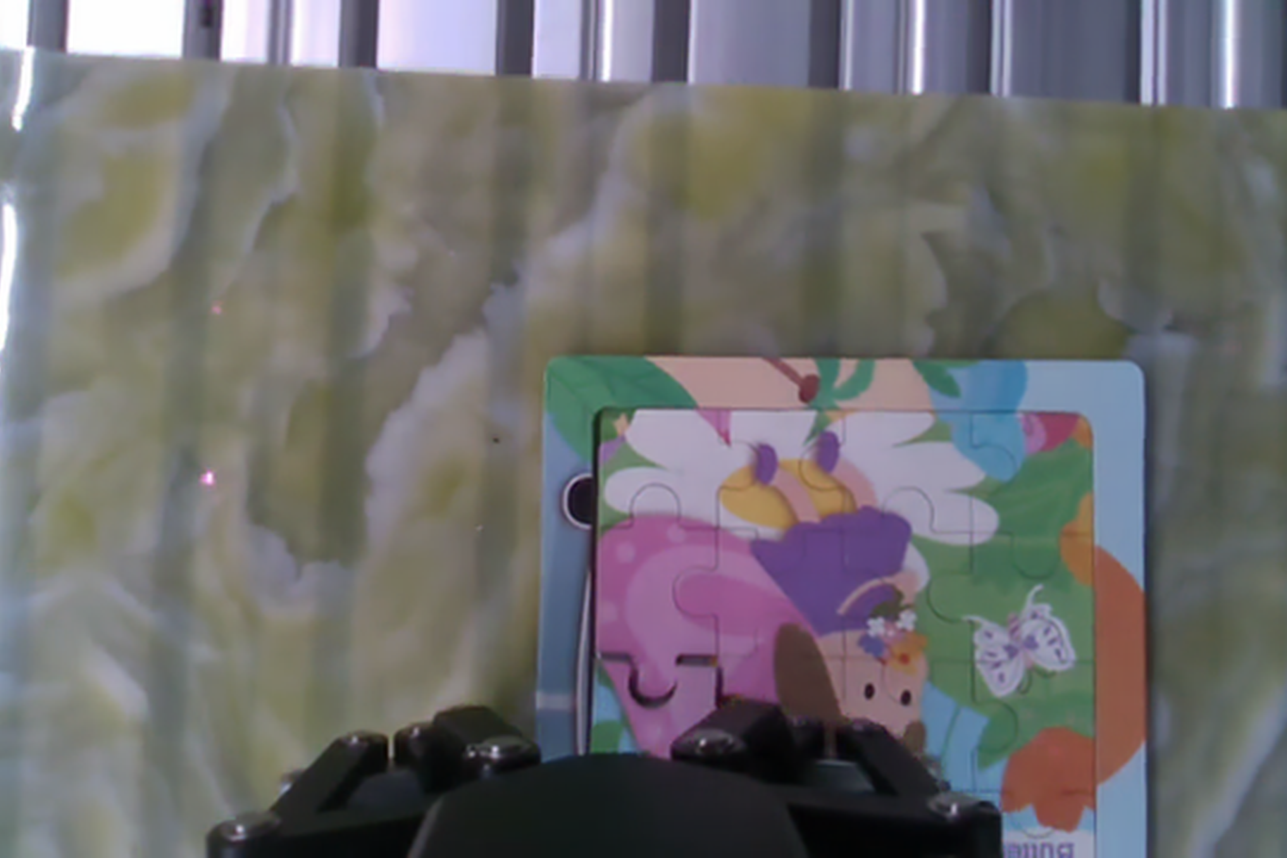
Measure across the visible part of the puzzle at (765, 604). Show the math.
Real span ≈ 13.8 cm
Edges: (543, 601), (1110, 609)
Span in pixels = √((1110 - 543)² + (609 - 601)²) = 567 px
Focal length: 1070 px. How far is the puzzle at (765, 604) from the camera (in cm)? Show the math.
Depth = focal length × real span / span in pixels = 1070 × 13.8 / 567 = 26.0 cm
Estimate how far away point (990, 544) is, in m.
0.261
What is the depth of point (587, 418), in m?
0.265
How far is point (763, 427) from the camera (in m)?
0.264
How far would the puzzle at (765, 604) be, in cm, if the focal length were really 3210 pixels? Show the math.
Depth = focal length × real span / span in pixels = 3210 × 13.8 / 567 = 78.1 cm
